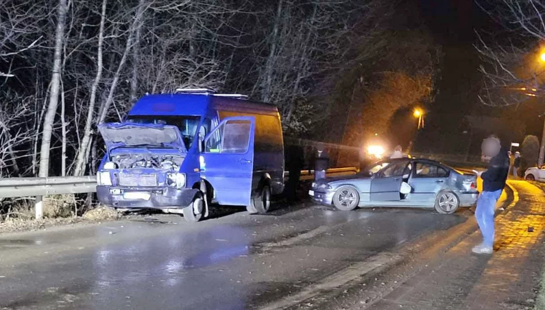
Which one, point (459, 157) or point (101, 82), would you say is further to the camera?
point (459, 157)

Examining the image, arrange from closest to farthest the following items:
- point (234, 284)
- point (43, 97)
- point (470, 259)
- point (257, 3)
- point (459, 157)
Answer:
1. point (234, 284)
2. point (470, 259)
3. point (43, 97)
4. point (257, 3)
5. point (459, 157)

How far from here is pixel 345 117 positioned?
1351 inches

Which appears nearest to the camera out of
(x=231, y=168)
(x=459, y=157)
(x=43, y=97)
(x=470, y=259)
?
(x=470, y=259)

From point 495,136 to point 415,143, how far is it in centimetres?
5000

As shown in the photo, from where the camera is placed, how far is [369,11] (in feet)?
93.7

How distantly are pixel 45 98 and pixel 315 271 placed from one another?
10148mm

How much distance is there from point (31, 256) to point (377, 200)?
9149 mm

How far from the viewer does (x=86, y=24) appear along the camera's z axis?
13711 mm

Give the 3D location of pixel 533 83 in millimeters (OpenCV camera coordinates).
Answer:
(5505, -1508, 12375)

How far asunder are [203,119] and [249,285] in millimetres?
5903

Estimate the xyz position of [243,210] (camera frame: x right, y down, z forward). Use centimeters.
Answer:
(-73, 140, 1467)

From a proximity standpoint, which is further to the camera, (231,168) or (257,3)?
(257,3)

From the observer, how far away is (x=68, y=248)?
9023 mm

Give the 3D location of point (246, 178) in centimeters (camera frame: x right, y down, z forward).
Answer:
(-58, 53, 1295)

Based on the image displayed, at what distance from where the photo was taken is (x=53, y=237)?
32.6 feet

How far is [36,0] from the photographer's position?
13.9 m

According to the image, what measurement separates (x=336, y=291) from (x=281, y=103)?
17.2m

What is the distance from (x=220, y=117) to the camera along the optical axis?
1316 cm

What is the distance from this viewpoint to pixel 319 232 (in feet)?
38.0

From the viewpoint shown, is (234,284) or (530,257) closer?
(234,284)

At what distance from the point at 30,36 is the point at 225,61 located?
8085mm

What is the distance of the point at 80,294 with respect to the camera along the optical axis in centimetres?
656
